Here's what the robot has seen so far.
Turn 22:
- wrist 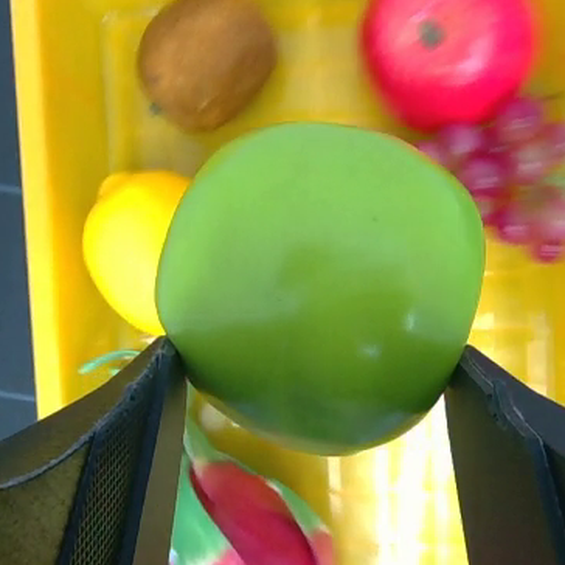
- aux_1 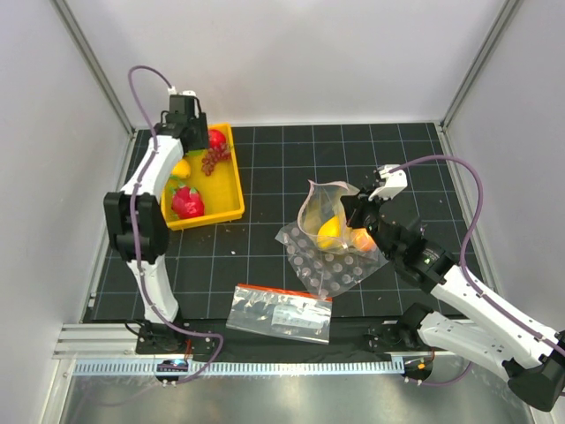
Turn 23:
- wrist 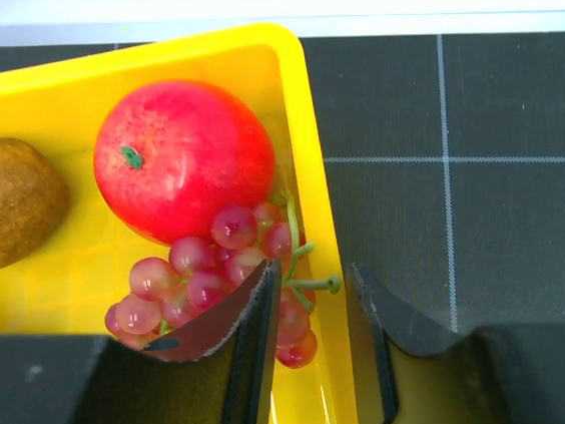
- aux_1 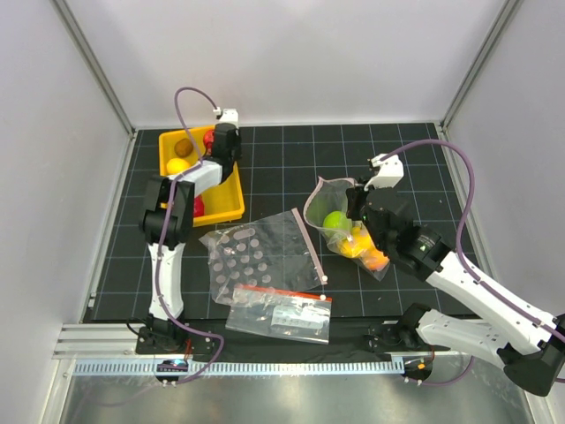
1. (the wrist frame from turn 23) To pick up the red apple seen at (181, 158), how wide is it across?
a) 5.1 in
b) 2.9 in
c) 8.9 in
b) 2.9 in
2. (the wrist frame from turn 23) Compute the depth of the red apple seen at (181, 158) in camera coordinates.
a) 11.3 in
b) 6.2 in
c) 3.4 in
b) 6.2 in
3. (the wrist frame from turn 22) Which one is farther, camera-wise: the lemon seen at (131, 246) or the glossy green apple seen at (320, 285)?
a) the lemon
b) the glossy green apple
a) the lemon
